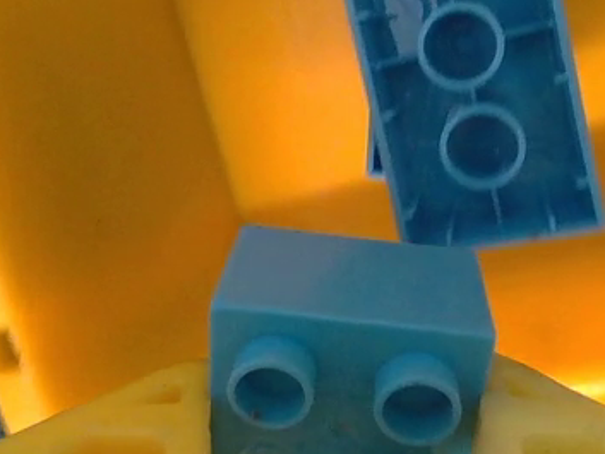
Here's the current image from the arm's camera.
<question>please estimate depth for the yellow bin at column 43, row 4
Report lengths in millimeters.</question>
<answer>115 mm</answer>
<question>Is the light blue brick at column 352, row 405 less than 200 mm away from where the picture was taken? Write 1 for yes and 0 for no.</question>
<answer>1</answer>
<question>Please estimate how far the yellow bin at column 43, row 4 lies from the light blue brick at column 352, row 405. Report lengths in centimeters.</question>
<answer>8.6 cm</answer>
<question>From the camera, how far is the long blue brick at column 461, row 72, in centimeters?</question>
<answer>10.2 cm</answer>
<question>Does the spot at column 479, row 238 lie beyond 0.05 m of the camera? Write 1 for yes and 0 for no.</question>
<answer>1</answer>
